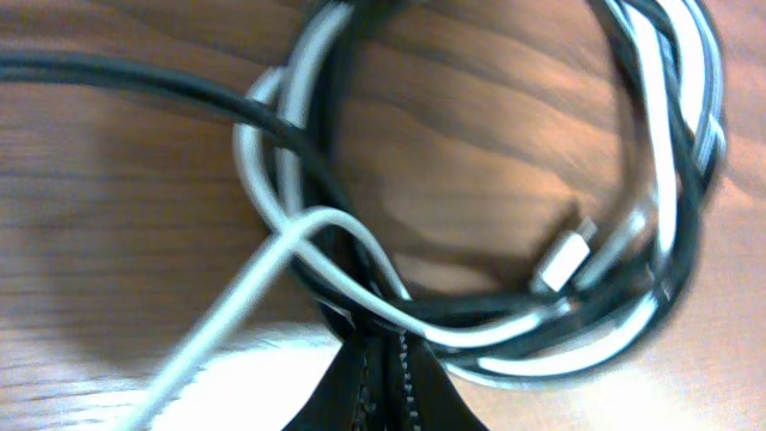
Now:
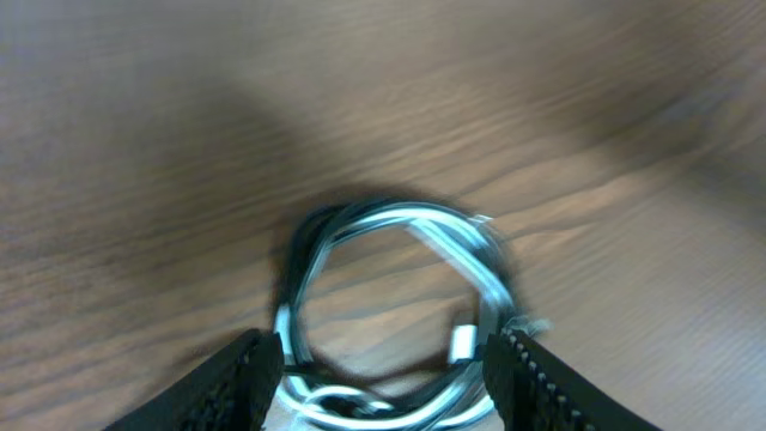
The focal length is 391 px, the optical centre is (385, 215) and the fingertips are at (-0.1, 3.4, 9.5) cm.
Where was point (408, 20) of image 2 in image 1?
out of view
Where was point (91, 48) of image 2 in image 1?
out of view
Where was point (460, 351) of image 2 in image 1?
[554, 274]
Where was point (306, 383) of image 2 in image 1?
[303, 181]
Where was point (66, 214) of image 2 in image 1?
out of view
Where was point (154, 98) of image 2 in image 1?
out of view
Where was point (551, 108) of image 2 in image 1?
out of view
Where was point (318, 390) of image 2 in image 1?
[323, 211]
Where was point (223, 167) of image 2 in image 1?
out of view
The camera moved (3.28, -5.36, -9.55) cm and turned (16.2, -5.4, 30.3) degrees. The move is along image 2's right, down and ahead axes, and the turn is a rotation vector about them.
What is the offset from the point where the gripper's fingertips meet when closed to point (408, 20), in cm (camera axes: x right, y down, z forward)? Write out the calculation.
Match in image 1: out of view, so can't triangulate
Depth ≈ 24.5 cm
Right of the camera = (x − centre x) × depth ÷ focal length = (408 − 385) × 24.5 ÷ 391 = 1.4 cm
Down from the camera = (y − centre y) × depth ÷ focal length = (20 − 215) × 24.5 ÷ 391 = -12.2 cm
From the fingertips = (right, down, depth) − fingertips = (1.4, -12.2, 24.5) − (-0.1, 3.4, 9.5) = (1.5, -15.6, 15.0) cm
Would the fingertips close on that exact spot? no
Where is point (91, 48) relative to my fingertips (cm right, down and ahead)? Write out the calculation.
Match in image 1: out of view, so can't triangulate
Depth ≈ 19.3 cm
Right of the camera ≈ -14.8 cm
Down from the camera ≈ -8.4 cm
From the fingertips = (right, down, depth) − fingertips = (-14.8, -8.4, 19.3) − (-0.1, 3.4, 9.5) = (-14.7, -11.8, 9.8) cm
Would the fingertips close on that exact spot? no
